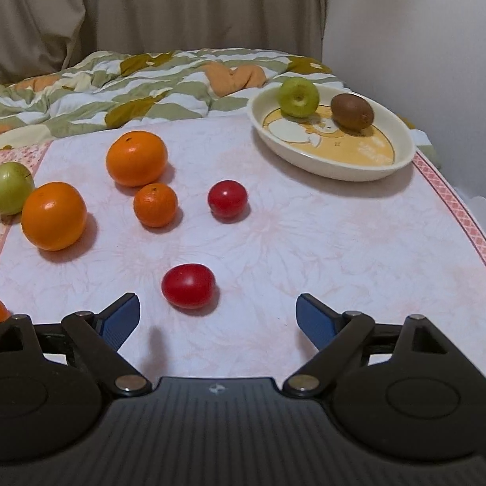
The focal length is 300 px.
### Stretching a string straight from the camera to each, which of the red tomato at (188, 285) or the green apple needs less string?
the red tomato

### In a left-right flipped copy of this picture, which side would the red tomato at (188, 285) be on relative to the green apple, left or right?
right

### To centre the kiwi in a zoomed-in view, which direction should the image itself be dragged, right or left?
left

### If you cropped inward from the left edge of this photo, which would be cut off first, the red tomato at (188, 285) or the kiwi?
the red tomato

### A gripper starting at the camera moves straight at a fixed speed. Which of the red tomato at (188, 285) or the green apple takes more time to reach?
the green apple

